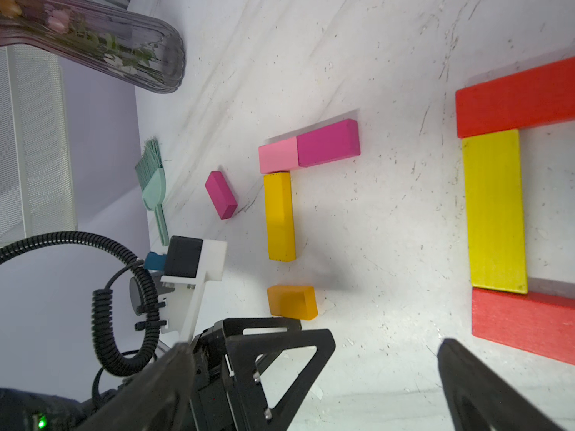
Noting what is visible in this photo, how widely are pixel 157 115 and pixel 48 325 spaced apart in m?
0.451

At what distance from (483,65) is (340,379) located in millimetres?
276

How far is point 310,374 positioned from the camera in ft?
0.617

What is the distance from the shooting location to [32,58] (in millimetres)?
443

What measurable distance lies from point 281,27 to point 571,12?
0.778 ft

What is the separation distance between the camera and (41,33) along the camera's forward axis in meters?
0.341

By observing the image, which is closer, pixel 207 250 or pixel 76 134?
pixel 207 250

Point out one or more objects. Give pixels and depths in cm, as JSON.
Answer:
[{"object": "amber-yellow block", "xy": [280, 217], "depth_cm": 28.2}]

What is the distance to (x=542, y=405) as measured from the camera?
14.8 cm

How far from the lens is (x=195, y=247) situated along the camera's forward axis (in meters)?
0.226

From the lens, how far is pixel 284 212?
27.8 cm

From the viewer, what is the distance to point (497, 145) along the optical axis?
141mm

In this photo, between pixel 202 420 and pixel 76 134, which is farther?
pixel 76 134

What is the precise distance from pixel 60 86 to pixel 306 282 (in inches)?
20.77

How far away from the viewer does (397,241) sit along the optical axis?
205 millimetres

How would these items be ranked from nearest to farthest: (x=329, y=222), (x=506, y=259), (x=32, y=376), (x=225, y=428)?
(x=506, y=259) → (x=225, y=428) → (x=329, y=222) → (x=32, y=376)

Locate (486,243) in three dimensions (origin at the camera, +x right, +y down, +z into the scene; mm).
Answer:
(124, 16, 150)

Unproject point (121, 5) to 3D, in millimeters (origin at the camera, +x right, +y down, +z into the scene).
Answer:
(-373, -444, 614)
